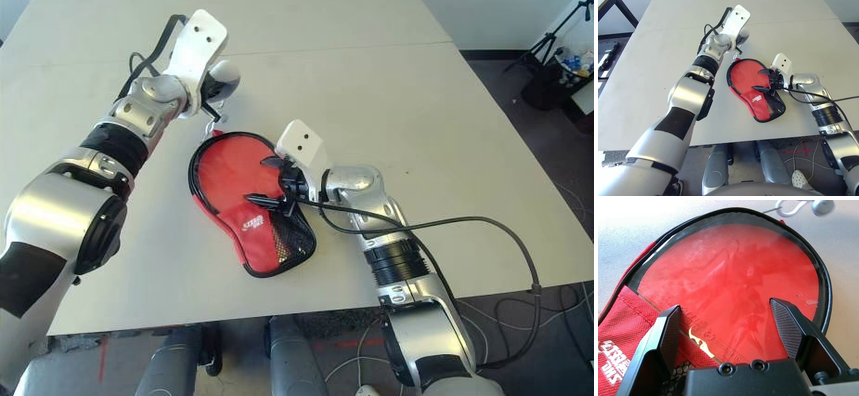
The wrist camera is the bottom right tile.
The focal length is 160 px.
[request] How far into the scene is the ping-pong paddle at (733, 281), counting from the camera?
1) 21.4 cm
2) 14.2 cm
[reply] 2
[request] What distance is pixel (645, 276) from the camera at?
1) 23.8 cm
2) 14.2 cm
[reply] 2
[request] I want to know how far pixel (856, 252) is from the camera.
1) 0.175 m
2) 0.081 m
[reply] 1
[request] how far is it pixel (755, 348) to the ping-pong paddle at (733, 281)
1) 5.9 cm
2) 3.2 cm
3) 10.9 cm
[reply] 1
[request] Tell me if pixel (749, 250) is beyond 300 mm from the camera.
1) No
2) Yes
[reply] 1
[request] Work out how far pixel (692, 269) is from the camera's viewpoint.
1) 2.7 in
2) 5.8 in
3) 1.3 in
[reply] 2
